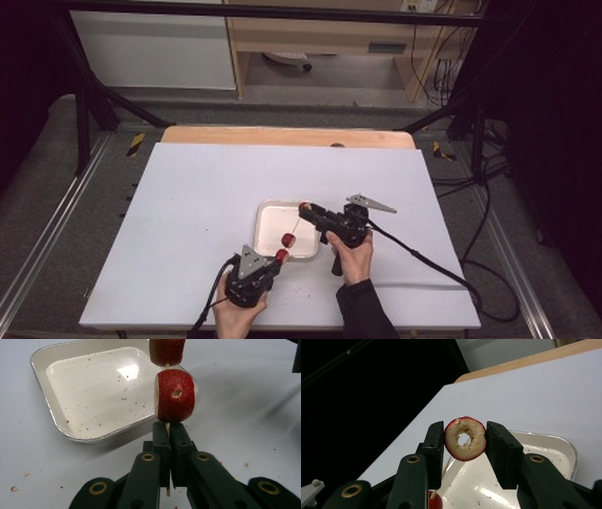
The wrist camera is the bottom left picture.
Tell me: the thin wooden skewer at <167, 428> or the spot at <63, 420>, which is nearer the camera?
The thin wooden skewer at <167, 428>
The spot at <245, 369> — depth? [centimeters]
Approximately 24.5 cm
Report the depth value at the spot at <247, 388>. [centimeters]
Approximately 21.4 cm
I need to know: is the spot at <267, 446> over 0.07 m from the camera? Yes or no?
Yes
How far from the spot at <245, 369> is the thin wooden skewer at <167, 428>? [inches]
Approximately 8.9 in
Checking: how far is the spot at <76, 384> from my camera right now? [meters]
Approximately 0.173 m
